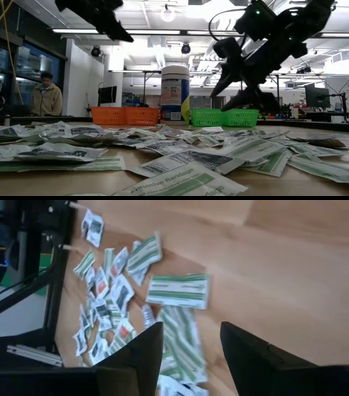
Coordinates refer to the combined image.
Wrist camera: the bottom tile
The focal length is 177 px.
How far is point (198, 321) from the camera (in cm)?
18.0
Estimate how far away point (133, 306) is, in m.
0.260
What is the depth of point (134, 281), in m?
0.259
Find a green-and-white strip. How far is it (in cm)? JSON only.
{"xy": [179, 291], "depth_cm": 19.7}
